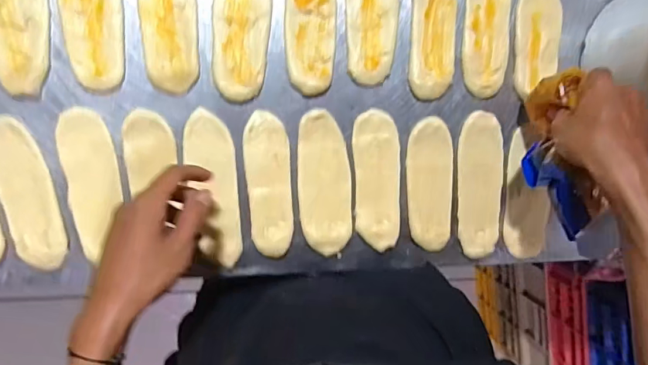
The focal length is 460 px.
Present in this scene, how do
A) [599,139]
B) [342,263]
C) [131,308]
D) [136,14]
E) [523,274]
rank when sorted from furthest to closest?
[523,274], [342,263], [136,14], [599,139], [131,308]

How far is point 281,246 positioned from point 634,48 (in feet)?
1.451

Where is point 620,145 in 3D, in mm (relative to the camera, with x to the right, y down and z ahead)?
(257, -32, 399)

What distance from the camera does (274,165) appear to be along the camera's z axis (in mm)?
548

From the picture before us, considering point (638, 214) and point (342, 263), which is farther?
point (342, 263)

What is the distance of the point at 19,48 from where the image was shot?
1.622 ft

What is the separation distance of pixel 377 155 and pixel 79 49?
358mm

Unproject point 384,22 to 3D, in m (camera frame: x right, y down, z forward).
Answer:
(0.072, -0.191, 0.549)

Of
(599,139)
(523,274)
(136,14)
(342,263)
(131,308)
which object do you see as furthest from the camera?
(523,274)

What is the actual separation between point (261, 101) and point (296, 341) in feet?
0.895

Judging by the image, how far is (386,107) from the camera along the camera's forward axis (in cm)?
56.2

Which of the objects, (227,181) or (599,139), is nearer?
(599,139)

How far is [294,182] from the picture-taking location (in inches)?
21.81

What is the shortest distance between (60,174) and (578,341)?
103.9cm

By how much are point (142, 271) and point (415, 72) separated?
37.8cm

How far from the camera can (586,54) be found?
0.578 meters

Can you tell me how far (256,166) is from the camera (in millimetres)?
547

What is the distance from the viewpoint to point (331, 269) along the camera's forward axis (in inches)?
22.77

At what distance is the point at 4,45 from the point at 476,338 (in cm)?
57.4

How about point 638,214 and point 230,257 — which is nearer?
point 638,214

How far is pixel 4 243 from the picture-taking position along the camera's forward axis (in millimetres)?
515

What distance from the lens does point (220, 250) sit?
544 mm

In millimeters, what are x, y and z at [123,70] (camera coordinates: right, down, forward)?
(-224, -126, 516)
